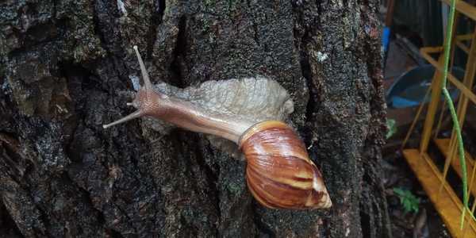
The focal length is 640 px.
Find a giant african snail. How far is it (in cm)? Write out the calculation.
Pixel: (254, 140)
Opposite edges: (135, 51), (330, 200)
Size in pixels = sqrt((330 - 135)**2 + (200 - 51)**2) = 245 px
Real size ~ 15.7 cm
Depth = focal length * real size / size in pixels = 640 * 15.7 / 245 = 41.0 cm
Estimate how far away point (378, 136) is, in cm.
52.4
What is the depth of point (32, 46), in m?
0.392
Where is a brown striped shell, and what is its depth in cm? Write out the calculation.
Pixel: (282, 168)
Opposite edges: (251, 128), (312, 208)
Size in pixels = sqrt((312 - 251)**2 + (208 - 128)**2) = 101 px
Real size ~ 6.3 cm
Depth = focal length * real size / size in pixels = 640 * 6.3 / 101 = 39.9 cm
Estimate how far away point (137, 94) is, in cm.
42.4
